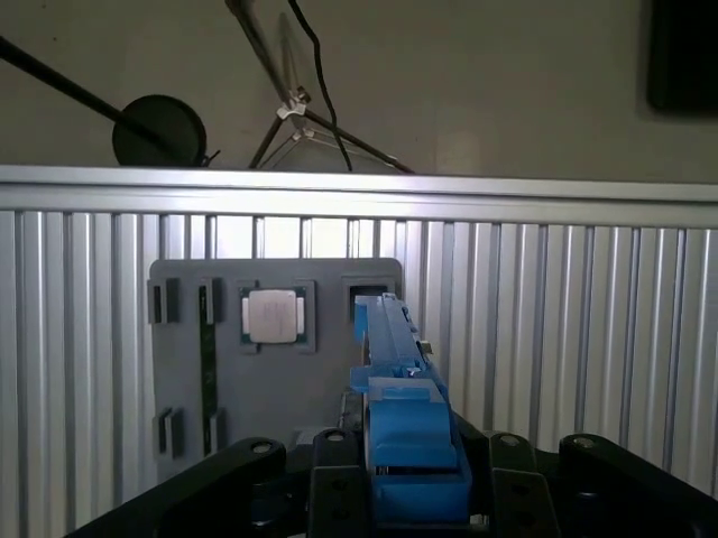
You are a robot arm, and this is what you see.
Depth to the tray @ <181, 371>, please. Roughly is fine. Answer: 14 inches.
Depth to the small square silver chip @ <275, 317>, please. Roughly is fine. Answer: 14 inches.
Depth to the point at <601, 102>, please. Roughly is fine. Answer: 47 inches.
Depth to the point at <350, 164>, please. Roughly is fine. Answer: 44 inches.
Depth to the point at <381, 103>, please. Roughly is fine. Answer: 46 inches.
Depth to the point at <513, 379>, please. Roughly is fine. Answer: 15 inches.
